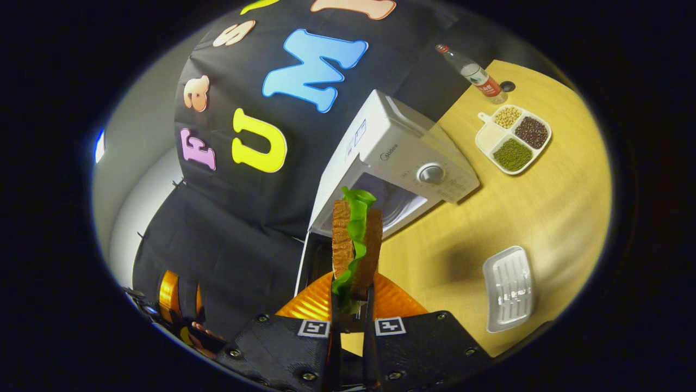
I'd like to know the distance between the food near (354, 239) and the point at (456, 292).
12.2 in or so.
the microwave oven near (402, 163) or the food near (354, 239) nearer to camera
The food is in front.
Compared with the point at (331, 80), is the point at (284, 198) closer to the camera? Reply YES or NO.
NO
